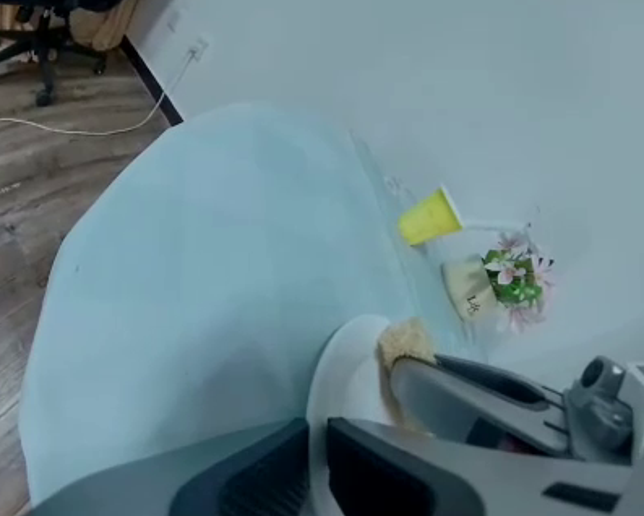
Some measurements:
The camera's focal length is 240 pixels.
Tell me the distance from the viewpoint to the spot at pixel (518, 184). Reply in plain English.
Approximately 61.2 centimetres.
So how far away from us is the spot at pixel (236, 96) in this picture? Reply in plain English.
87.3 centimetres, roughly.
Less than 30 centimetres between the lens and the spot at pixel (401, 187)? Write 1 for yes and 0 for no.
0
Tell which is farther away: the spot at pixel (359, 411) or the spot at pixel (198, 399). Reply in plain English.
The more distant is the spot at pixel (359, 411).
What's the z-distance of the spot at pixel (94, 219) from the camera? Reply in plain English.
7.0 centimetres from the camera.
